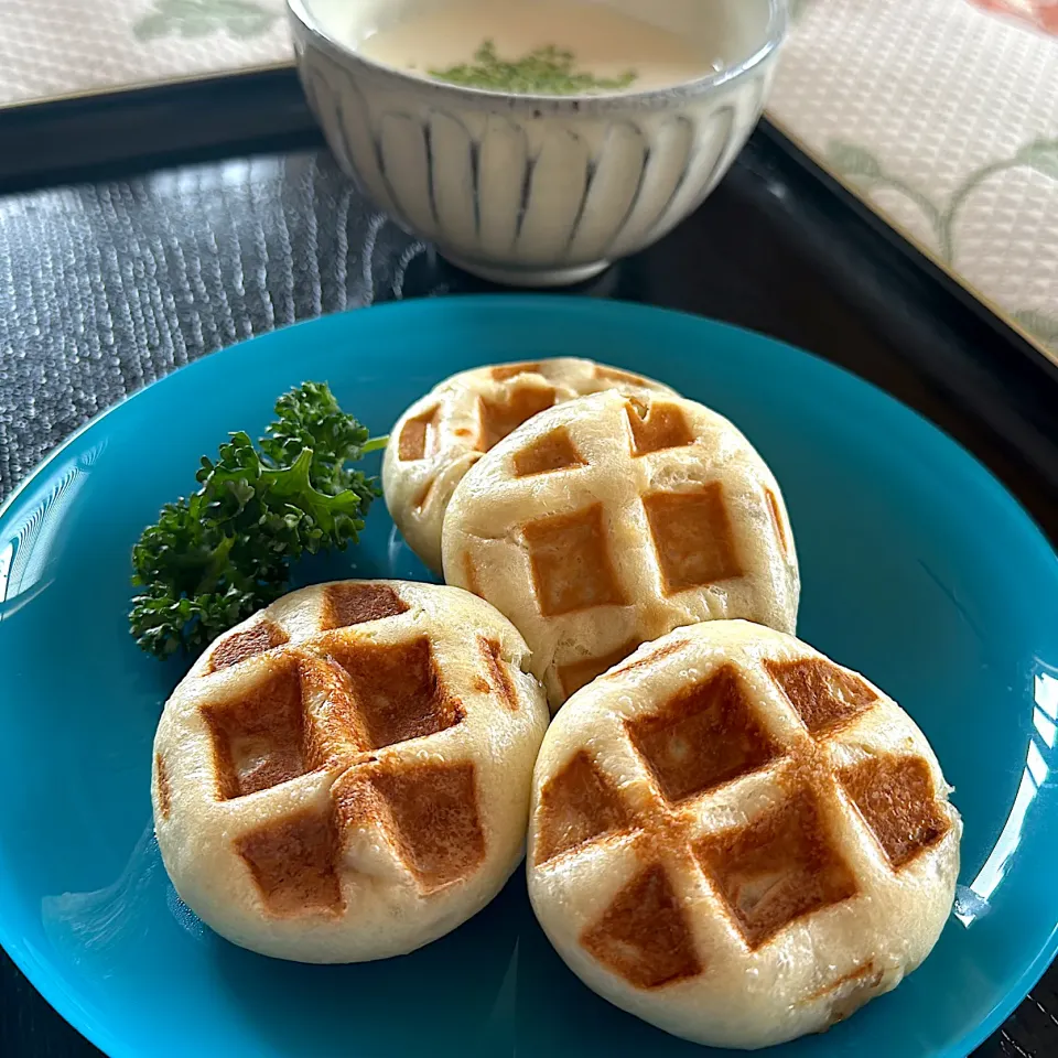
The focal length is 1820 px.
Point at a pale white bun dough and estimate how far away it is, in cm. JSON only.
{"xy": [738, 835], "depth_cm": 30.7}
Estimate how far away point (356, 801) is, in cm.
31.1
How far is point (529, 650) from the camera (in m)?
0.345
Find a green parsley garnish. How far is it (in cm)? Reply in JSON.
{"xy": [250, 524], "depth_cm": 37.4}
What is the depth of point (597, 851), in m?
0.304
